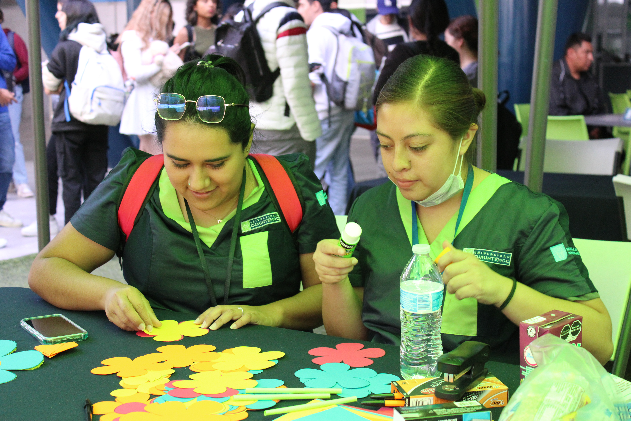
<question>Please report the distance between the lens and the box of pens near (428, 387). A rough figure will do.</question>
<answer>1.2 m or so.</answer>
<question>Estimate, in the real 3D scene, the distance from the black lanyard near (232, 247) to the box of pens near (428, 387). A rough figure will do.</question>
<answer>They're about 0.6 m apart.</answer>
<question>Tell me how much more distant the point at (164, 270) is than the plastic water bottle near (421, 316). A rough figure will do.</question>
<answer>About 0.3 m.</answer>
<question>Tell me the distance from the viewpoint to the black lanyard near (232, 247). A rough figure will do.</question>
<answer>Close to 1.7 m.</answer>
<question>distance camera the point at (407, 213)
A rough figure will do.</question>
<answer>1.7 m, roughly.</answer>
